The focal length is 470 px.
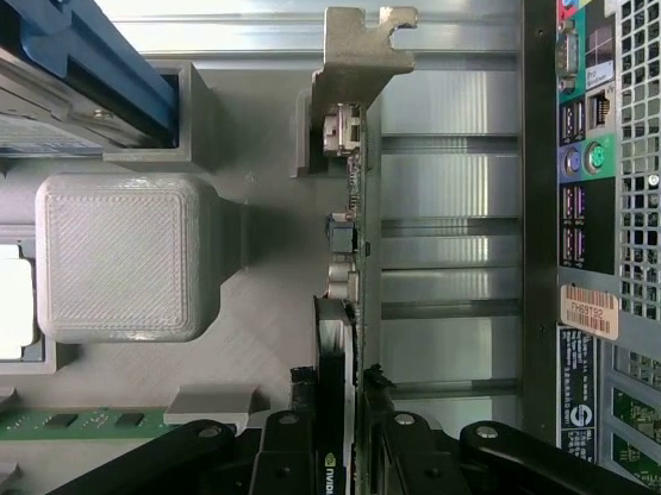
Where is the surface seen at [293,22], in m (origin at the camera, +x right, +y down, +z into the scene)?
(-0.017, -0.107, 0.218)

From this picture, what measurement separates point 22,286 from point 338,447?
0.152 metres

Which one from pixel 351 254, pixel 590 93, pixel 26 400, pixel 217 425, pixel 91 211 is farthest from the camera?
pixel 26 400

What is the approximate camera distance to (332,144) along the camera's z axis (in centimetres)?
15.1

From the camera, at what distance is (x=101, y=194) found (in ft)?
0.245

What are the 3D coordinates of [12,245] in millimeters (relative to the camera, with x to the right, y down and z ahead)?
(-137, -1, 196)

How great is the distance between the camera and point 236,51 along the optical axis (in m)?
0.217

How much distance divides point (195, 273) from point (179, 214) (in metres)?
0.010

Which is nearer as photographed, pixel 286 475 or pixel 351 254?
pixel 286 475

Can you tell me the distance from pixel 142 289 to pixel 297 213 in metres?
0.144

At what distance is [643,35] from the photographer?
0.519ft

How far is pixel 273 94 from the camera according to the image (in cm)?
21.4

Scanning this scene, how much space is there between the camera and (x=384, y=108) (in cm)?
22.3

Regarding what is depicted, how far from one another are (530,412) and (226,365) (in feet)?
0.467

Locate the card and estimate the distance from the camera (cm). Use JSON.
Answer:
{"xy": [348, 246], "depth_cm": 14.9}

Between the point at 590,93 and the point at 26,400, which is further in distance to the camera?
the point at 26,400

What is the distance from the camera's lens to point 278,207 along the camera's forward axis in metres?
0.216

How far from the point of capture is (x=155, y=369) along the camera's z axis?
21.6cm
